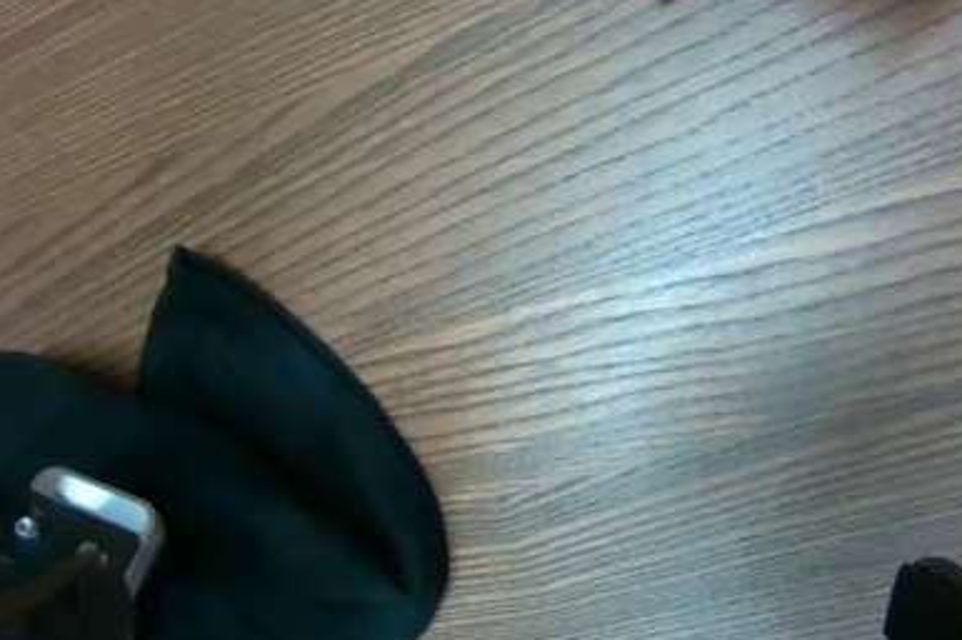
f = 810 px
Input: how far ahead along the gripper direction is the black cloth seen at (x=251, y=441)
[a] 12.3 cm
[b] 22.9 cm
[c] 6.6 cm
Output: b
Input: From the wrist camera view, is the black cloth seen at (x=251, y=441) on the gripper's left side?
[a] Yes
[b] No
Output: a
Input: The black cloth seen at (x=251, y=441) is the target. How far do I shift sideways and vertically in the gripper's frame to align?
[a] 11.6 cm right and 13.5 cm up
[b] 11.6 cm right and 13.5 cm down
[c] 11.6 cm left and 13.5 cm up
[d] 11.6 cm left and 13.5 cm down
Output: d
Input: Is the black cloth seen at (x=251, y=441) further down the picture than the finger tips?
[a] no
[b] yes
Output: a
